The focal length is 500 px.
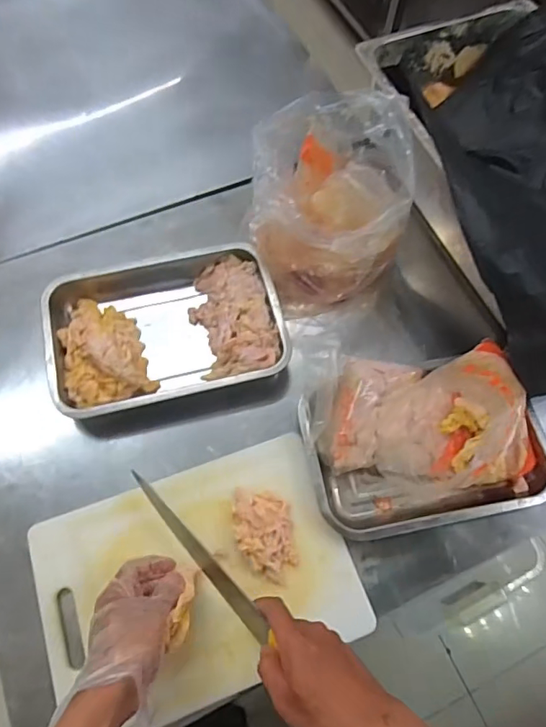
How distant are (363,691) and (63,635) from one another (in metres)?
0.335

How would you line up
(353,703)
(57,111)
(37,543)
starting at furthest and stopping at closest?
(57,111)
(37,543)
(353,703)

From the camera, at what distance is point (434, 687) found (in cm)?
126.7

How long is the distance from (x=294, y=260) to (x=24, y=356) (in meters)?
0.395

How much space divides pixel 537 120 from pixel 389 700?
0.823 metres

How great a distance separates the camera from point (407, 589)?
588mm

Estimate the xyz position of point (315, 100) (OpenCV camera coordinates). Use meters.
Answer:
(0.057, -0.354, 0.678)

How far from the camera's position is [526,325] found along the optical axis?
0.606 meters

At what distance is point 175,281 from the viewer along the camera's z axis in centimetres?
74.7

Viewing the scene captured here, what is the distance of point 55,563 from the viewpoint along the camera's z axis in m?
0.588

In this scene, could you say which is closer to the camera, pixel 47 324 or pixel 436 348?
pixel 47 324

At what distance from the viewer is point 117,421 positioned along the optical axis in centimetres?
65.9

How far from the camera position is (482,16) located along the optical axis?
0.811 metres

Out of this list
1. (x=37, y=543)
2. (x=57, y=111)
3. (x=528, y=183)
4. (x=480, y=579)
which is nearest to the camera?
(x=37, y=543)

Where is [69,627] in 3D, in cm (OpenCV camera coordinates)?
(-22.8, 29.6, 56.5)

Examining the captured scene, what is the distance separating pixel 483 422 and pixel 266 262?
0.354m

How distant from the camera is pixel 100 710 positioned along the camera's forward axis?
1.392 feet

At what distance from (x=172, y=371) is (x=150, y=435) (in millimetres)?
96

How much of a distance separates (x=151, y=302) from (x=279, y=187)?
9.74 inches

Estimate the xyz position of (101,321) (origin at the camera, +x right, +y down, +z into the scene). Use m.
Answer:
(-0.240, -0.059, 0.708)

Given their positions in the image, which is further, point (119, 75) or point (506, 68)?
point (119, 75)

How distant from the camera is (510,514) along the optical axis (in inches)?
24.36
